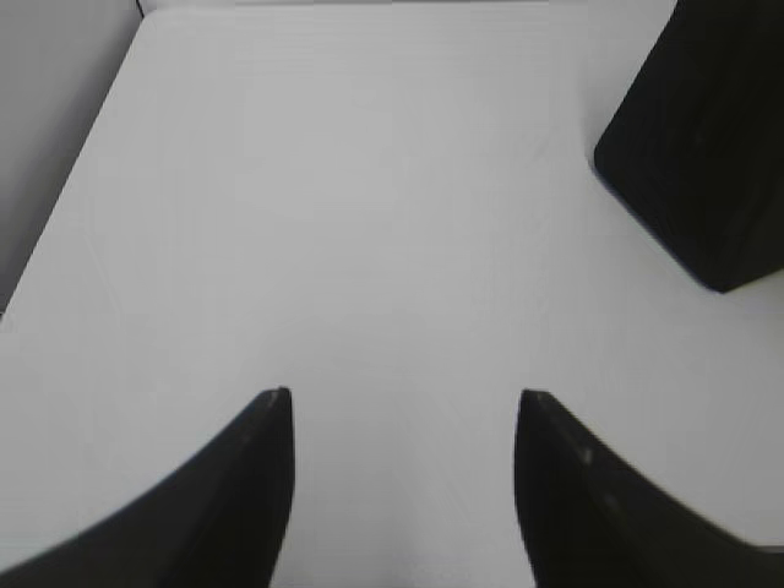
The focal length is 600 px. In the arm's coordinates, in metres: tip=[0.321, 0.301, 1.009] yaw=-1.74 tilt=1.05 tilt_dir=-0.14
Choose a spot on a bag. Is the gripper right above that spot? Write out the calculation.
Bag: at (704, 134)
Spot straight below the gripper: below the picture
Gap right in the picture: about 0.194 m
Gap up in the picture: about 0.277 m
Picture right, in the arm's axes = (cos(yaw), sin(yaw)) = (cos(-1.74), sin(-1.74)) = (-0.168, -0.986)
Picture up, in the arm's axes = (-sin(yaw), cos(yaw)) = (0.986, -0.168)
Move = gap right * picture right + gap up * picture up = 0.194 * (-0.168, -0.986) + 0.277 * (0.986, -0.168) = (0.241, -0.238) m
Goal = tip + move = (0.321, 0.301) + (0.241, -0.238) = (0.562, 0.063) m
Distance to move = sqrt(0.241^2 + (-0.238)^2) = 0.339 m
Lined up (within 0.02 m)? 0.339 >= 0.02, so no
